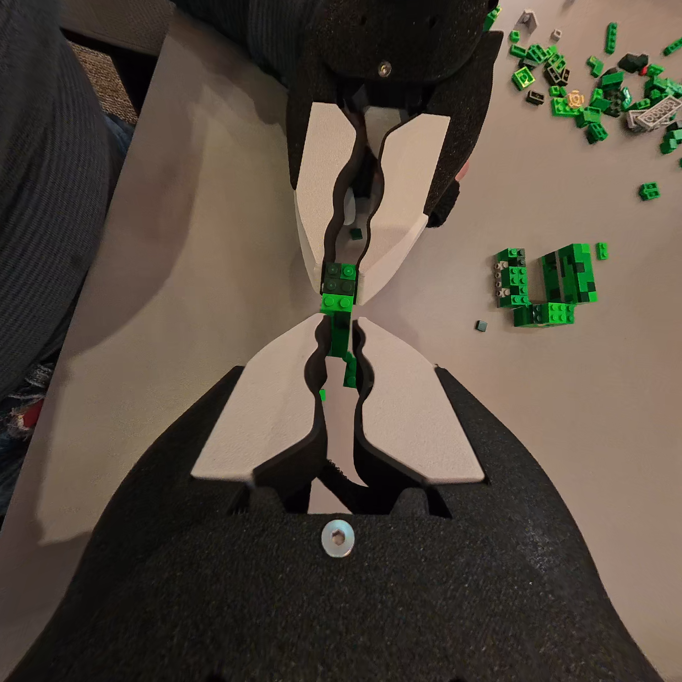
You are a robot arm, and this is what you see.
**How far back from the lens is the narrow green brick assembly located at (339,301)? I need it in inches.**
5.8 in.

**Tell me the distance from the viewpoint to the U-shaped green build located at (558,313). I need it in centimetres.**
22.9 cm.

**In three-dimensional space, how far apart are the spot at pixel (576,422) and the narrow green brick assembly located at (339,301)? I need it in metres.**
0.254 m.

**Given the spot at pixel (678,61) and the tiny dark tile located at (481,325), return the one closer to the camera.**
The tiny dark tile located at (481,325).

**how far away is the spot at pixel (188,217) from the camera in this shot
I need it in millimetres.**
210 mm.

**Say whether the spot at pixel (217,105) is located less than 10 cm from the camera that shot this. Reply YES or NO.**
NO.

